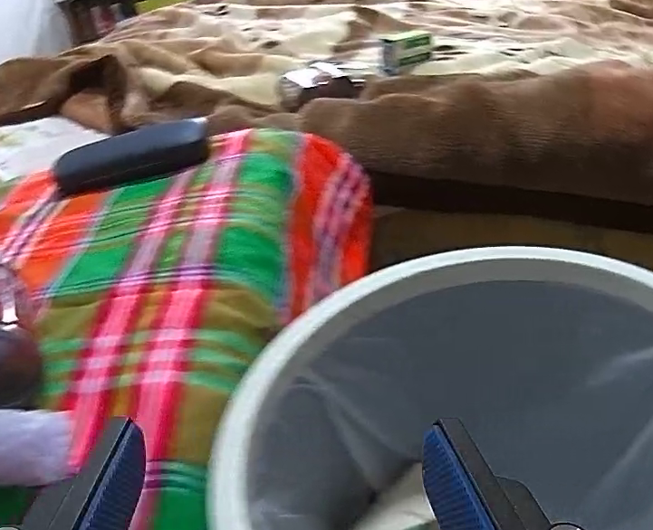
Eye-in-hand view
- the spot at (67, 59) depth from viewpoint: 0.982 meters
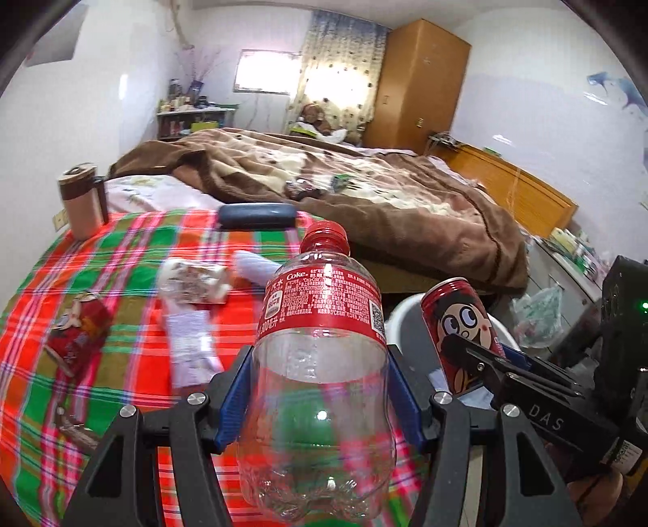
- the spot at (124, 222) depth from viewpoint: 0.358 meters
